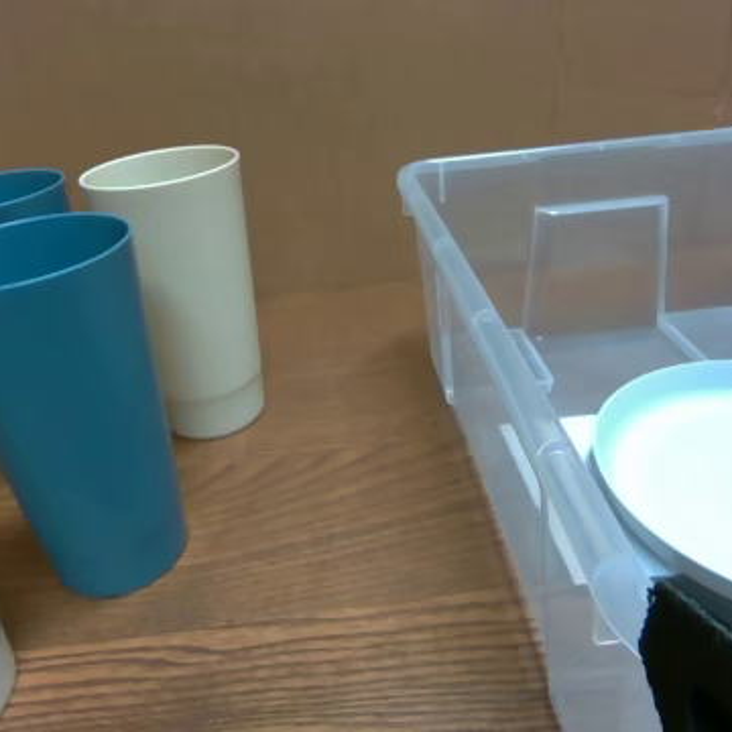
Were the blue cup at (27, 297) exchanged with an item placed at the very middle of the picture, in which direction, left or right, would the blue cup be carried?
right
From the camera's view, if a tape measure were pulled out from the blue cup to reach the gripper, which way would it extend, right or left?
right
